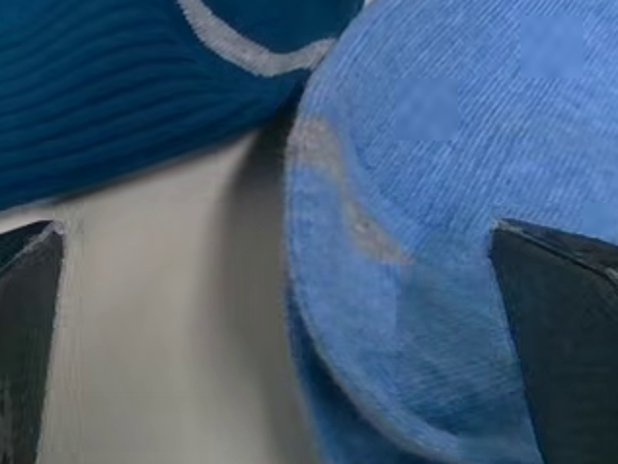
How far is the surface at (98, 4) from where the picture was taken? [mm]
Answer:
About 124 mm from the camera.
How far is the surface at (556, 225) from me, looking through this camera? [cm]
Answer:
Roughly 13.3 cm from the viewpoint.
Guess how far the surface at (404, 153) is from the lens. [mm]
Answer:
Its depth is about 118 mm.
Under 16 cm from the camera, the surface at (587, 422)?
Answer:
Yes
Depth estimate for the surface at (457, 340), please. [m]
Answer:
0.107 m or so.
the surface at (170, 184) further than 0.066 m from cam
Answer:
Yes
